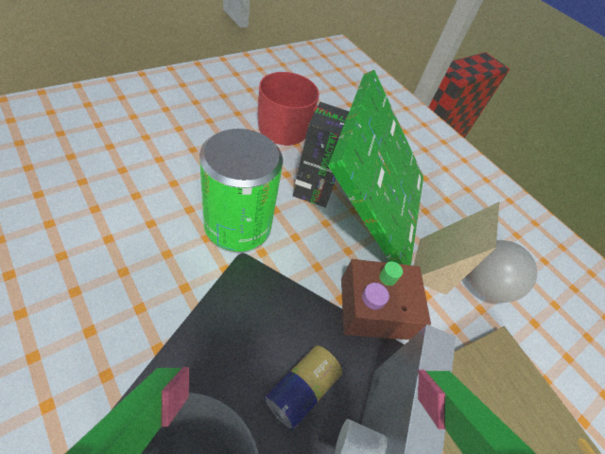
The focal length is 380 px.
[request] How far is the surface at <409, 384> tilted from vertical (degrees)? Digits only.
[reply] 0
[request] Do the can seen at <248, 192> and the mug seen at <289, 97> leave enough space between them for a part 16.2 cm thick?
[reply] No.
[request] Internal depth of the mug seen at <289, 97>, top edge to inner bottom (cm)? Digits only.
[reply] 6.2
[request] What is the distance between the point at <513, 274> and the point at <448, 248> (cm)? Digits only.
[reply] 6.5
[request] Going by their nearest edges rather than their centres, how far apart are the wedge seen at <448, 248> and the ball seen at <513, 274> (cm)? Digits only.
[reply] 0.8
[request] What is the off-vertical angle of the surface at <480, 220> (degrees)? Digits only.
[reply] 24
